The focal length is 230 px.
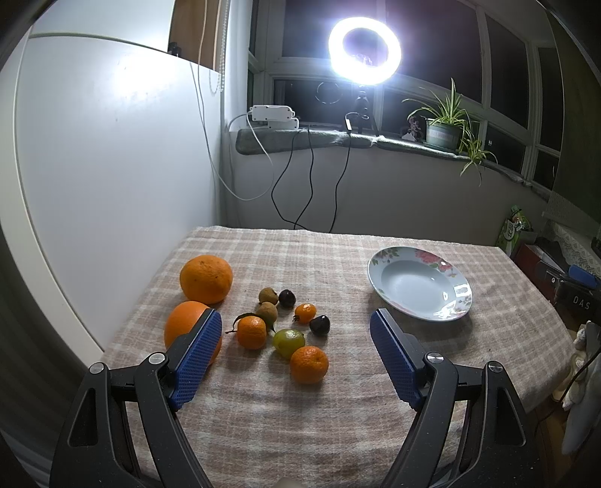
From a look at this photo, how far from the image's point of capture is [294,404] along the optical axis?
18.5 cm

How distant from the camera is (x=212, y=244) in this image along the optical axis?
427mm

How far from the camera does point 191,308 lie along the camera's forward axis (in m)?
0.214

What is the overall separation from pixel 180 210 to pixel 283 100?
3.801 feet

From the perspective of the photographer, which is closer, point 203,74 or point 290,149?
point 203,74

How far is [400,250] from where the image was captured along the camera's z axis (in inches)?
14.86

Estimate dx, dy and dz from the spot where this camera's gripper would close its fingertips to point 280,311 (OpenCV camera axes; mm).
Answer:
(-20, 48, 169)

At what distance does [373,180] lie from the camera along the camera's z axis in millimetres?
684

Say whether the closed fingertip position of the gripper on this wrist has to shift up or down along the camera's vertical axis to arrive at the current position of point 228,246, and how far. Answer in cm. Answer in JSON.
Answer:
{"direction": "up", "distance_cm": 4.2}

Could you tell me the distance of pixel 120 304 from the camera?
260 mm

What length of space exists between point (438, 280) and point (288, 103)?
136.2 cm

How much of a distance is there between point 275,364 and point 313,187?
0.571 m

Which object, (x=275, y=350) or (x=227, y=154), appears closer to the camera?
(x=275, y=350)

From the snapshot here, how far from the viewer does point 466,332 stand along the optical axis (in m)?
0.247

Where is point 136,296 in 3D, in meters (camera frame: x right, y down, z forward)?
(-0.256, 0.075, 0.300)

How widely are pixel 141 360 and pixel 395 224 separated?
803mm

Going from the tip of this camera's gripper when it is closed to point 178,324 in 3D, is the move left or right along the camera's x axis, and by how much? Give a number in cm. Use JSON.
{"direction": "left", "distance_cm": 11.4}

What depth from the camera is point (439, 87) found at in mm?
1013

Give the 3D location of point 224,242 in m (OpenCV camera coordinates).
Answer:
(-0.140, -0.015, 0.434)

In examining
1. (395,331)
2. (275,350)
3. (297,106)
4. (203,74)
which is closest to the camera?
(395,331)

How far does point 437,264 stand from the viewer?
351 mm

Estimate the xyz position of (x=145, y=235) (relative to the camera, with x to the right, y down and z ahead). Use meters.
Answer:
(-0.253, -0.023, 0.330)

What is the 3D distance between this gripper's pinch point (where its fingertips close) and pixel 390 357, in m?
0.062

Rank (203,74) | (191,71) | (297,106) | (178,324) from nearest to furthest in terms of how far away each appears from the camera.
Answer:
(178,324) < (191,71) < (203,74) < (297,106)

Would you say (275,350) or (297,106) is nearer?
(275,350)

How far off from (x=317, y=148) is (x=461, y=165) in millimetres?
525

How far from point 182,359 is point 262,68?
57.33 inches
